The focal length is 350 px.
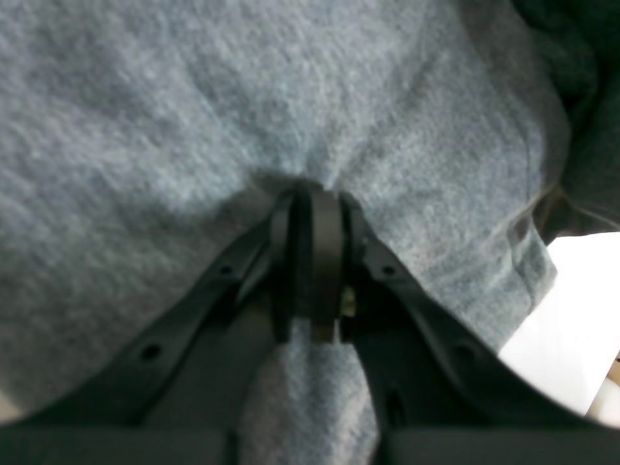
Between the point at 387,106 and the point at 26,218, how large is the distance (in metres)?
0.132

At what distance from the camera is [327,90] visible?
0.134 metres

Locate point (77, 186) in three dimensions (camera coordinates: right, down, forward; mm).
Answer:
(-65, -13, 98)

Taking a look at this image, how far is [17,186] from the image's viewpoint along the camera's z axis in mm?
92

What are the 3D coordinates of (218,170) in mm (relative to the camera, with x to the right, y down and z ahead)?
(-31, -21, 118)

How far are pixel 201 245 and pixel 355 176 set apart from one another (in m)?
0.065

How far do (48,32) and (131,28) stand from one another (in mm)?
21

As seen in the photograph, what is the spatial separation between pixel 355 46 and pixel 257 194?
73 mm

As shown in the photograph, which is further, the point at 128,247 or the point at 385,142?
the point at 385,142

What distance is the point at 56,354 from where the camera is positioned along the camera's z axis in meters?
0.097

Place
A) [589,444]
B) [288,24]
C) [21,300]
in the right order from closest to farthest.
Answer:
[589,444] < [21,300] < [288,24]

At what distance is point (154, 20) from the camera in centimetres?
10.9

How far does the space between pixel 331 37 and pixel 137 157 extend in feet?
0.279

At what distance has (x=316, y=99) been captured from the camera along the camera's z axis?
5.17 inches

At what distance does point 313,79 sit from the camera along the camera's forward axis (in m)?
0.131

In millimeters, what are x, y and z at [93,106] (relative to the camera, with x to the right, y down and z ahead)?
(-63, -37, 103)

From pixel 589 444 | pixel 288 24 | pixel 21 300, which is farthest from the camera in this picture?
pixel 288 24

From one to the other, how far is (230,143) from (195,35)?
35mm

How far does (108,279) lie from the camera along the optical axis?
10.1 centimetres

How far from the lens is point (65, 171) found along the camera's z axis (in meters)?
0.097

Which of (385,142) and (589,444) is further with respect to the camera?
(385,142)

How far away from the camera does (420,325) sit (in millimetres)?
68
